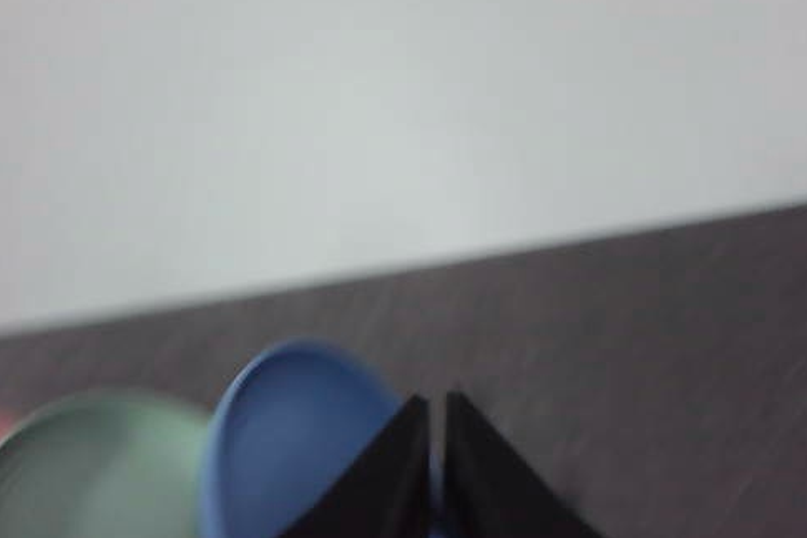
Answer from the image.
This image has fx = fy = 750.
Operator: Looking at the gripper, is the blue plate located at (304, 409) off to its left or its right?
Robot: left
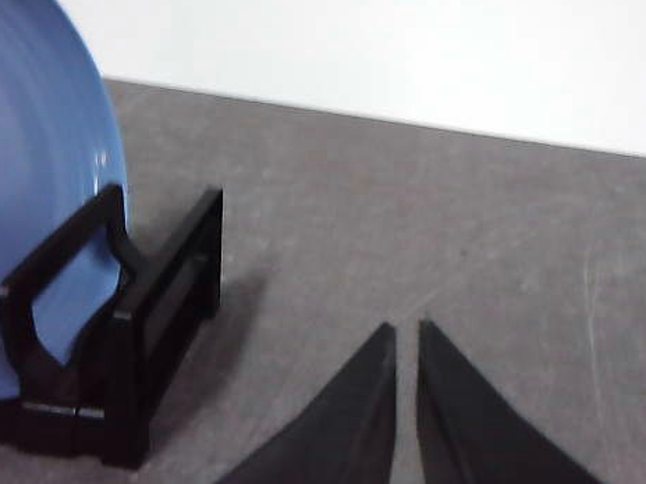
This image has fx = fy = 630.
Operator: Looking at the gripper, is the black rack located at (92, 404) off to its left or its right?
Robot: left
